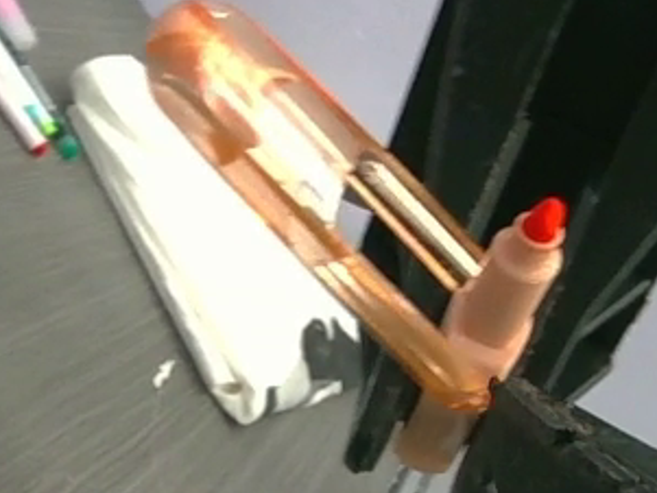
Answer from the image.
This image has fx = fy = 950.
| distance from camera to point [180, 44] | 14 cm |
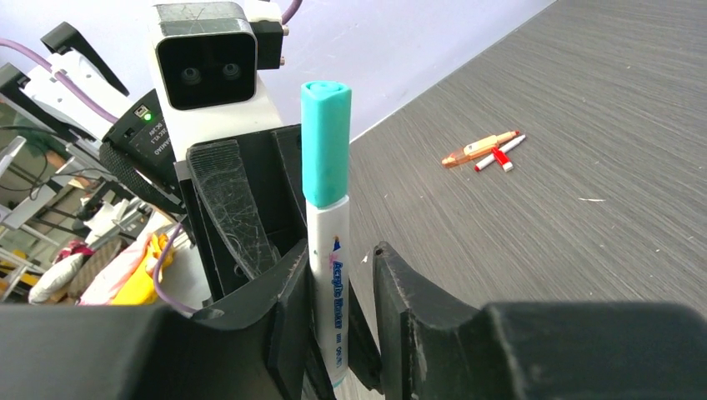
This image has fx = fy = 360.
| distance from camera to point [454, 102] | 66 cm |
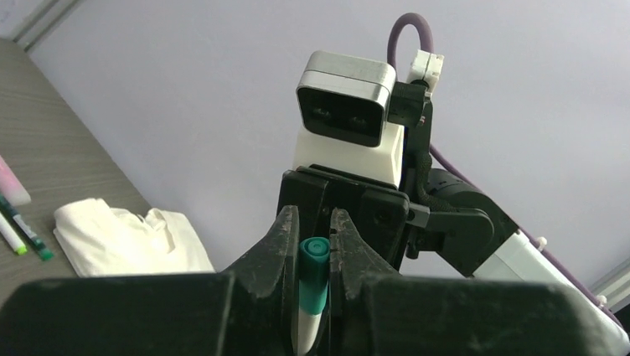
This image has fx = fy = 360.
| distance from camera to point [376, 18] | 62 cm |
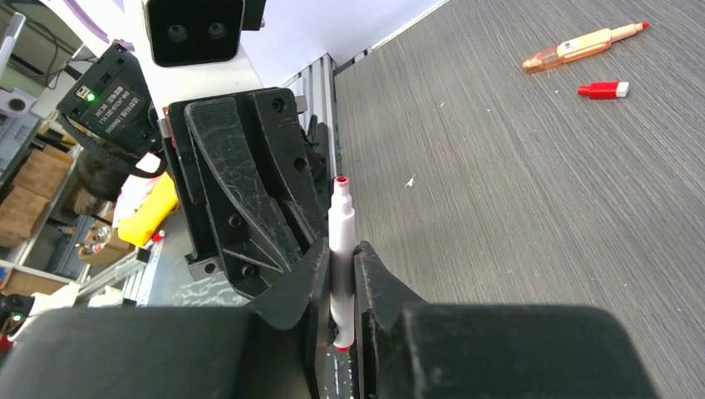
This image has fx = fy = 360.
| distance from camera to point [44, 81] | 68 cm |
